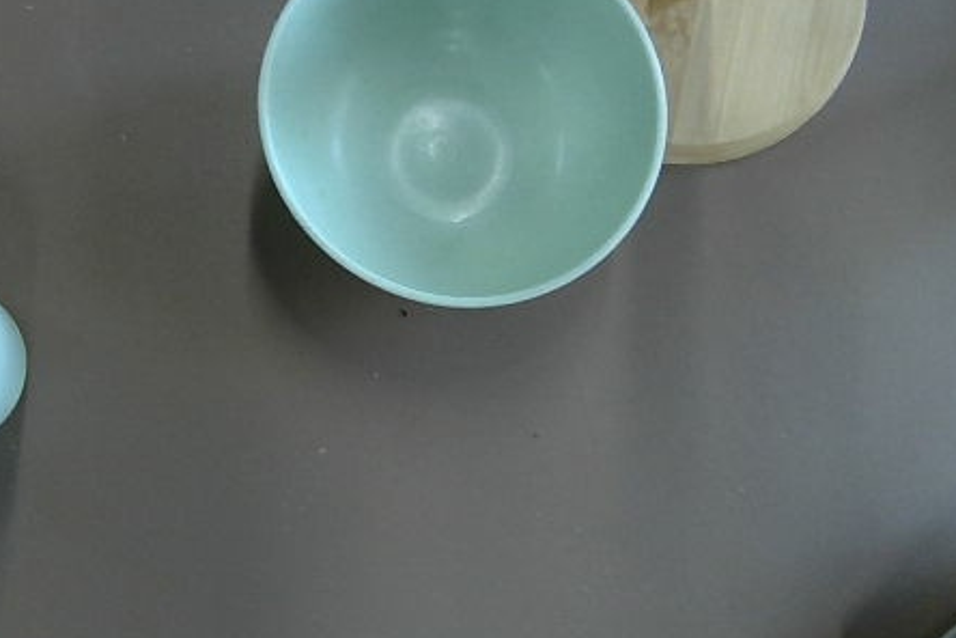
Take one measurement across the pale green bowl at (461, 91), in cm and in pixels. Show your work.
Physical size ~ 13.4 cm
Edges: (259, 109), (666, 109)
Size in pixels = 666 - 259 = 407 px
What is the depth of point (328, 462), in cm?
36.2
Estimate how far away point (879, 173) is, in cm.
39.0
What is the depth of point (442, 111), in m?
0.379
